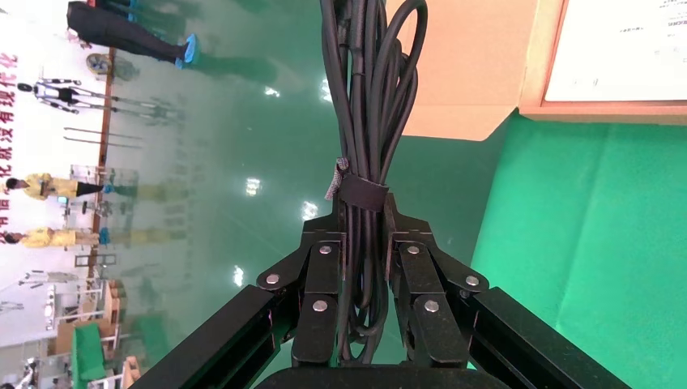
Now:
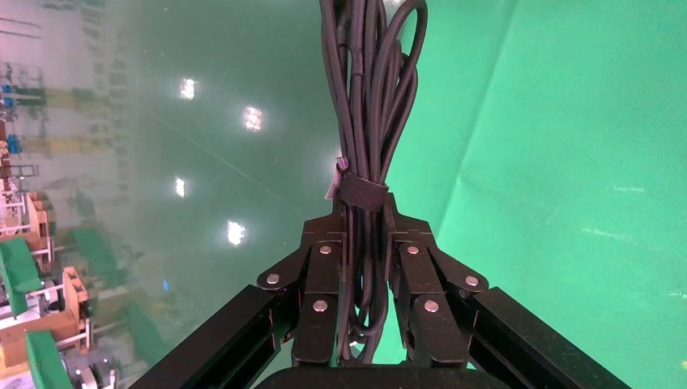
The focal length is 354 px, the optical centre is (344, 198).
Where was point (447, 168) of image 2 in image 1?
[542, 308]
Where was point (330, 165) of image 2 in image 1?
hidden
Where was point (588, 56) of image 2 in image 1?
[672, 221]
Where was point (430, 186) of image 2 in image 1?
hidden
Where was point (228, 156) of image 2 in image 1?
hidden
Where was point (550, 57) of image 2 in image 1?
[634, 220]
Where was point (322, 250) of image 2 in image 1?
on the gripper
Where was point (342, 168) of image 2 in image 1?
on the gripper
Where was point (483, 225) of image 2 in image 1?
hidden
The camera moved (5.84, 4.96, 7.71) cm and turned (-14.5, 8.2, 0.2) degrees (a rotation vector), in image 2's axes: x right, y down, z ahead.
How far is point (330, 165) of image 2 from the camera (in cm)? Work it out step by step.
Match in image 1: hidden, so can't triangulate
Estimated depth: about 46.8 cm
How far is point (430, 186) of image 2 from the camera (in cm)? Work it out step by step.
Match in image 1: hidden, so can't triangulate
Estimated depth: about 38.9 cm
